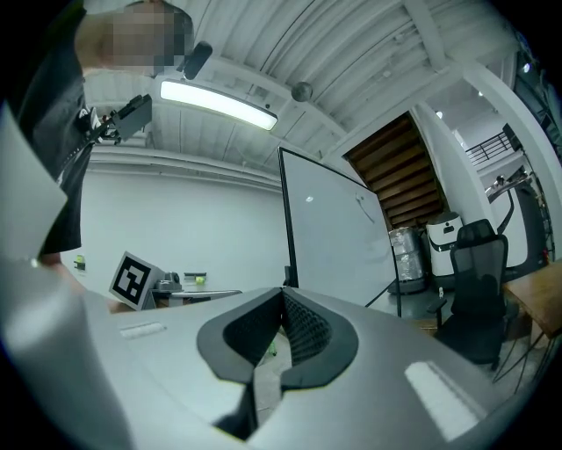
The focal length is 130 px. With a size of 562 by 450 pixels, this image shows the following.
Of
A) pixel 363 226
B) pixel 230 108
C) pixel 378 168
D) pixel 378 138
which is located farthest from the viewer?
pixel 378 168

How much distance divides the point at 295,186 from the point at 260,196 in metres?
2.042

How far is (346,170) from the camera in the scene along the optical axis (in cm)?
224.8

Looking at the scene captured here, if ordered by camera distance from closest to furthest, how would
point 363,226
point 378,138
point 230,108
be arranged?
point 363,226, point 230,108, point 378,138

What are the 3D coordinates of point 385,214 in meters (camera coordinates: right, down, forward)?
(2.307, -0.216, 2.503)

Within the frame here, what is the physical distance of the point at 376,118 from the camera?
3.862 feet

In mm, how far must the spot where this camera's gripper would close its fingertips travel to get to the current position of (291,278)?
373

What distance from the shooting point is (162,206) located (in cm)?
157.9

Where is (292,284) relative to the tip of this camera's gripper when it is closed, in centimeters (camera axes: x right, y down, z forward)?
(4.6, 16.0, 33.5)

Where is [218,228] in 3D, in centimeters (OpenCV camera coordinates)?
(-98.9, 6.7, 194.7)

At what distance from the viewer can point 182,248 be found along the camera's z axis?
1.580m

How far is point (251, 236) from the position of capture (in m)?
2.192

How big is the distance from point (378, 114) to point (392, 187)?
1.503 metres

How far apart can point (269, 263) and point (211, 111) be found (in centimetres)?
222.9

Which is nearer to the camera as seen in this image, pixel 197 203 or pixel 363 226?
pixel 363 226

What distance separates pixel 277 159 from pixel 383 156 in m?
1.799

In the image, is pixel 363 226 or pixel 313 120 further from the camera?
pixel 313 120

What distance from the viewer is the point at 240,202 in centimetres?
227.9

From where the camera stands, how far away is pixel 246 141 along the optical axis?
1.779m

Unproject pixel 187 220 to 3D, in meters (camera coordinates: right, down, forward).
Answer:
(-1.404, -0.053, 1.734)

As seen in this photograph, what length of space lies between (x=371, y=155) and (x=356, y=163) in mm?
292

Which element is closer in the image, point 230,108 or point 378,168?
point 230,108

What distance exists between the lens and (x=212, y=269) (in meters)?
1.710

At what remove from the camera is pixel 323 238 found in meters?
0.595

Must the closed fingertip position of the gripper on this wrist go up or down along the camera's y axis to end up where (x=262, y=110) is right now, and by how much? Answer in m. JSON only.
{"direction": "up", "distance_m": 1.177}

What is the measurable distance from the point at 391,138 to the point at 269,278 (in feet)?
9.875

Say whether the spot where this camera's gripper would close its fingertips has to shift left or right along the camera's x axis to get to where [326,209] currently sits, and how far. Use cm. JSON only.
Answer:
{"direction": "right", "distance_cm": 23.8}
